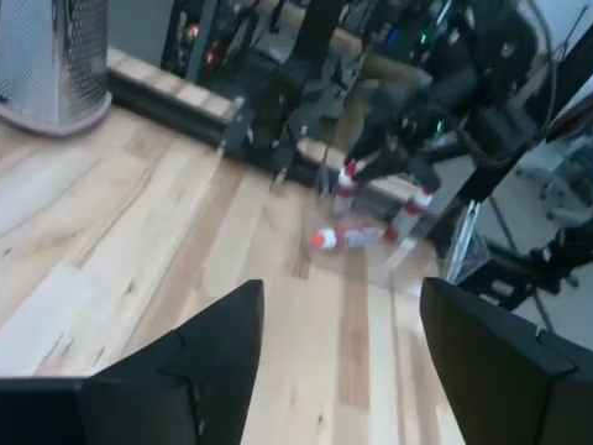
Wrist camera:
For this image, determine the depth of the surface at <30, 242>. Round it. 0.41 m or so.
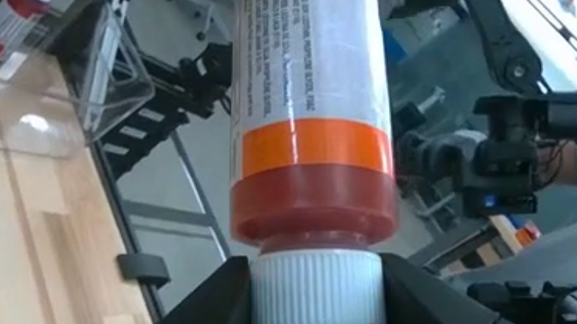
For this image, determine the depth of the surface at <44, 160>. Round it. 0.47 m or so.
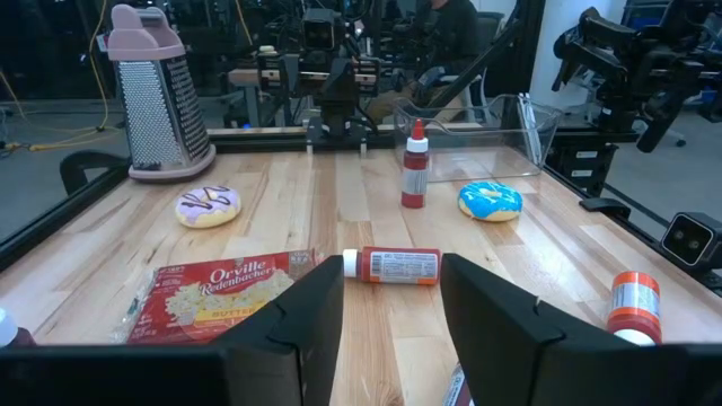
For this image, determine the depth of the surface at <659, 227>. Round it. 2.17 m or so.
